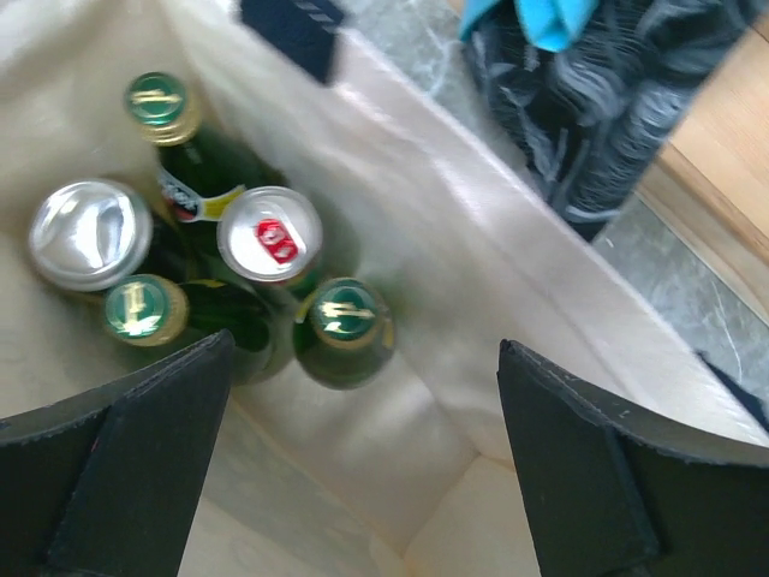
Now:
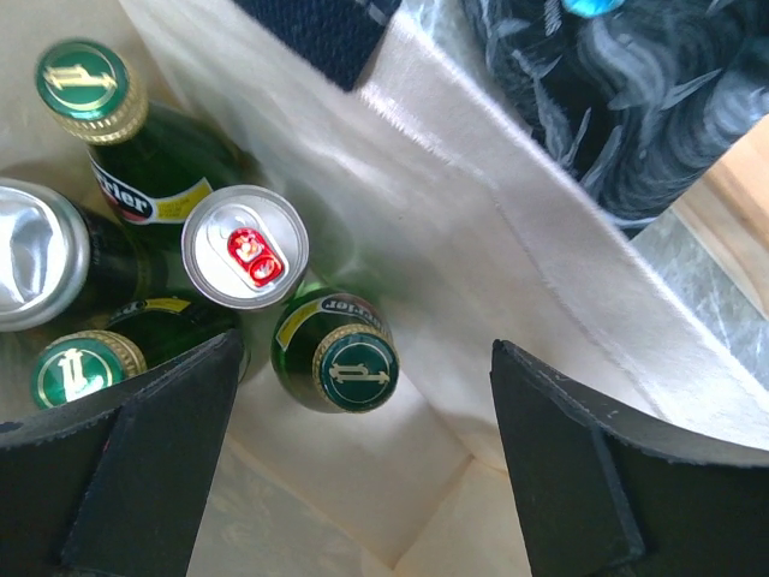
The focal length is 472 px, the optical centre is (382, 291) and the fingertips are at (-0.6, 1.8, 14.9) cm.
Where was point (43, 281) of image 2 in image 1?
[116, 254]
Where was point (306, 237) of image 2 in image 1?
[319, 228]
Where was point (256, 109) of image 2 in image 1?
[279, 124]
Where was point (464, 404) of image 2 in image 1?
[468, 398]
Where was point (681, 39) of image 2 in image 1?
[623, 62]
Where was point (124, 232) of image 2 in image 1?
[180, 237]
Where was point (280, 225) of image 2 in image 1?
[299, 217]
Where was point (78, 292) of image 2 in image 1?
[139, 266]
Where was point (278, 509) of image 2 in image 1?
[294, 487]
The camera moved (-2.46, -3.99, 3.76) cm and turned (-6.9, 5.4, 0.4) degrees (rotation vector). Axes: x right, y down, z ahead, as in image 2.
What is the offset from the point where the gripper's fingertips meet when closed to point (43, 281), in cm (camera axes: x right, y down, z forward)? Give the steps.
Same point in image 1: (116, 254)
Lens distortion: small
Without the rotation = (116, 254) rotated by (6.9, -5.4, -0.4) degrees = (48, 194)
Disparity in y = 194 - 281 = -87 px
Pixels from centre = 194 - 291 = -97 px
Depth = (focal length · move down - pixels from centre · move ahead) / disparity = (472 · (-3.99) - (-97) · 3.76) / (-87) = (-1883.28 - (-364.72)) / (-87) = -1518.56 / (-87) = 17.5 cm
Right of the camera = (x - centre x) · depth / focal length = (43 - 382) · 17.5 / 472 = -12.6 cm
Down from the camera = (y - centre y) · depth / focal length = (281 - 291) · 17.5 / 472 = -0.4 cm
Offset = (right, down, depth) - fingertips = (-12.6, -0.4, 17.5) - (-0.6, 1.8, 14.9) = (-12.0, -2.2, 2.6) cm
Would closing now pinch that exact spot? no
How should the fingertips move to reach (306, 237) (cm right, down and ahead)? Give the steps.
Same point in image 1: (319, 228)
Lens distortion: small
Without the rotation = (319, 228) rotated by (6.9, -5.4, -0.4) degrees = (270, 168)
Disparity in y = 168 - 237 = -69 px
Pixels from centre = 168 - 291 = -123 px
Depth = (focal length · move down - pixels from centre · move ahead) / disparity = (472 · (-3.99) - (-123) · 3.76) / (-69) = (-1883.28 - (-462.48)) / (-69) = -1420.8 / (-69) = 20.6 cm
Right of the camera = (x - centre x) · depth / focal length = (306 - 382) · 20.6 / 472 = -3.3 cm
Down from the camera = (y - centre y) · depth / focal length = (237 - 291) · 20.6 / 472 = -2.4 cm
Offset = (right, down, depth) - fingertips = (-3.3, -2.4, 20.6) - (-0.6, 1.8, 14.9) = (-2.7, -4.2, 5.7) cm
Would closing now pinch that exact spot? no
